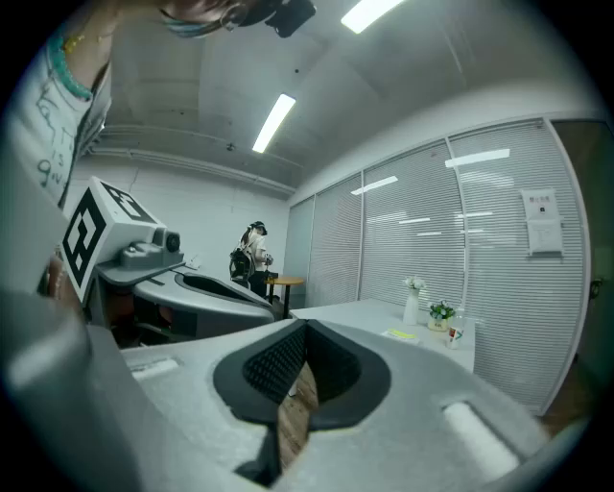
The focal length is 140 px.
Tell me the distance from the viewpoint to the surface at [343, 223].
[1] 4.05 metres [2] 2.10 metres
2
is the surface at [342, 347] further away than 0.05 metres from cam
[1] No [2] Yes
2
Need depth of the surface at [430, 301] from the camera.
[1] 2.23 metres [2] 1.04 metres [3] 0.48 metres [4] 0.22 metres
2
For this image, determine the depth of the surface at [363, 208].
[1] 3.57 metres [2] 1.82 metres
2
